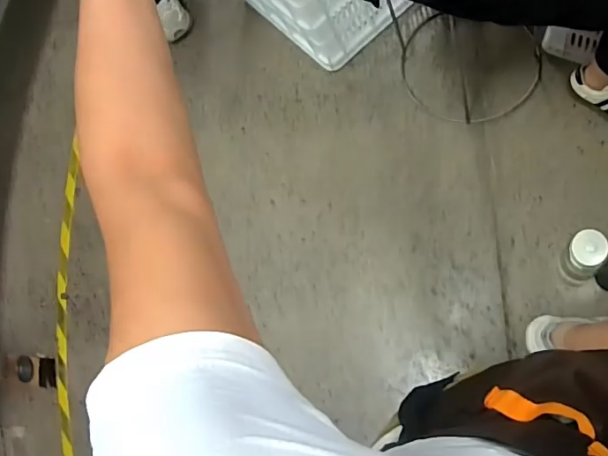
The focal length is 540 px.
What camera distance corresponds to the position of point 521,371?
19.78 inches

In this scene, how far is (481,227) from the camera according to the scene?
1.164 meters

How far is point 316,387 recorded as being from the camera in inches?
48.07

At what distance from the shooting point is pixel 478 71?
1265 millimetres

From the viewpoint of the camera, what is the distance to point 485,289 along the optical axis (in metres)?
1.131

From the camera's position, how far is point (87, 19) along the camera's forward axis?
0.372 metres

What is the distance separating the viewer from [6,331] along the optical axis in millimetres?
1514

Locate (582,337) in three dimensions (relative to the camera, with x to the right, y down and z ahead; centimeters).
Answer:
(48.9, 20.4, 86.6)

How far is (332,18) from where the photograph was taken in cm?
122.9

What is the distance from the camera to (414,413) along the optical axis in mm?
512
